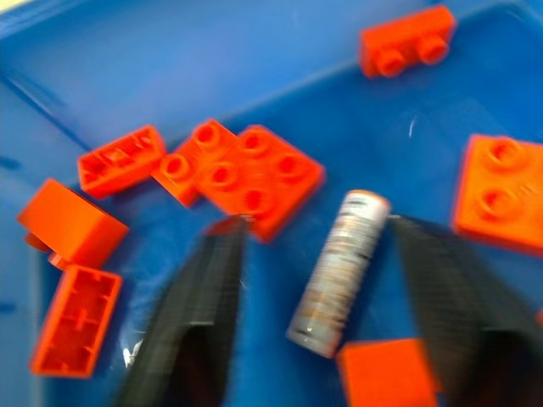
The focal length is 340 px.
sensor-to-point [18, 70] distance - 139 millimeters
Euclidean distance point [364, 285] to point [18, 70] - 163 millimeters
point [364, 285] depth estimate - 114 millimeters
point [362, 236] to point [337, 263] straight line - 13 millimeters
point [362, 236] range from camera - 110 millimeters
